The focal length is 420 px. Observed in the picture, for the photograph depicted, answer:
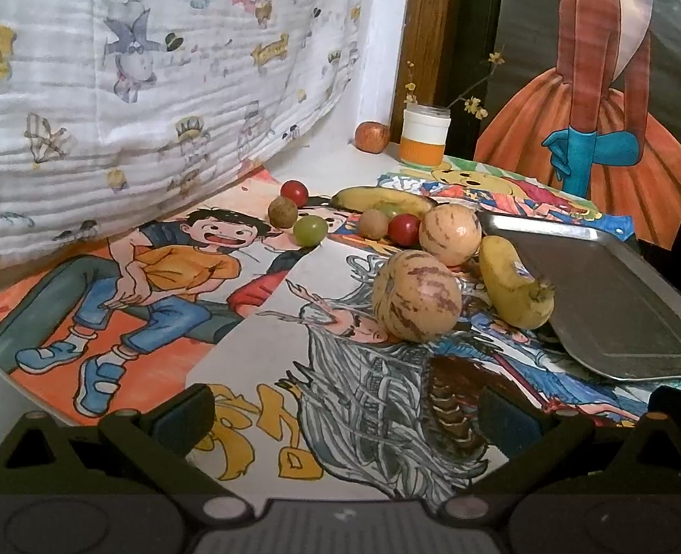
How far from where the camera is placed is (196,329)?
0.224 metres

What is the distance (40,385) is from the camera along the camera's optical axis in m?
0.158

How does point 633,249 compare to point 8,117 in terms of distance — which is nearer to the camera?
point 8,117

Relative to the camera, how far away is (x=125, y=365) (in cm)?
18.6

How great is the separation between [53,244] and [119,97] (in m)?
0.106

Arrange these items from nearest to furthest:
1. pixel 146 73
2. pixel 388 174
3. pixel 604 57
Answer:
pixel 146 73 → pixel 388 174 → pixel 604 57

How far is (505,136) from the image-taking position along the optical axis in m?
0.910

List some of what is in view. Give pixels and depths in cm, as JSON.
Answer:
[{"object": "patterned white cloth", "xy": [92, 41], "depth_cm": 18.9}, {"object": "yellow banana", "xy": [513, 280], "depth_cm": 26.6}, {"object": "white-and-orange jar", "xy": [423, 134], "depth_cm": 67.2}, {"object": "striped melon", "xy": [416, 295], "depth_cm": 21.6}, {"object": "small apple", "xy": [371, 136], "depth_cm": 72.7}, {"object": "metal tray", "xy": [615, 297], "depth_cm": 33.4}]

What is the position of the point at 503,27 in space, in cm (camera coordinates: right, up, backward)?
(38.2, 59.4, -79.5)

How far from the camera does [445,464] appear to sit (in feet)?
0.495

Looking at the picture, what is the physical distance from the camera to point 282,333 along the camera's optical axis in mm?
230

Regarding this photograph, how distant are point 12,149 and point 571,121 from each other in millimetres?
1035

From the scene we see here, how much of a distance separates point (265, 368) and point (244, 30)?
301mm

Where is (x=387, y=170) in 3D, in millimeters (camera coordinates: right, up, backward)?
(75, 168, -638)

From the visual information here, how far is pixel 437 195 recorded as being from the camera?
537mm

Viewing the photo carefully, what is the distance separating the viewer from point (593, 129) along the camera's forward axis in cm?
81.6

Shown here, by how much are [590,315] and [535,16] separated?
829 millimetres

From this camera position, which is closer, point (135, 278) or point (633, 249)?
point (135, 278)
